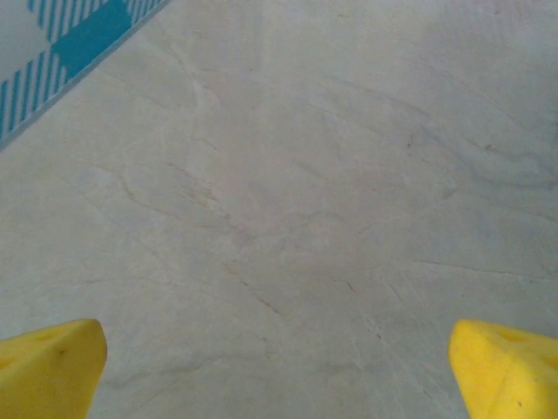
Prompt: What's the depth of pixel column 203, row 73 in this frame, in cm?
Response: 24.6

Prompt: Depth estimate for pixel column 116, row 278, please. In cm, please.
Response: 17.5

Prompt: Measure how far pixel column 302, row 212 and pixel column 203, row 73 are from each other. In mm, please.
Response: 130

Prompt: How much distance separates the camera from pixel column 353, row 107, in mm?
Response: 236

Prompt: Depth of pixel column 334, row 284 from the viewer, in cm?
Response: 17.8

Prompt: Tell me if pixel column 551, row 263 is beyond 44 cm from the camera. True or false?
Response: False.

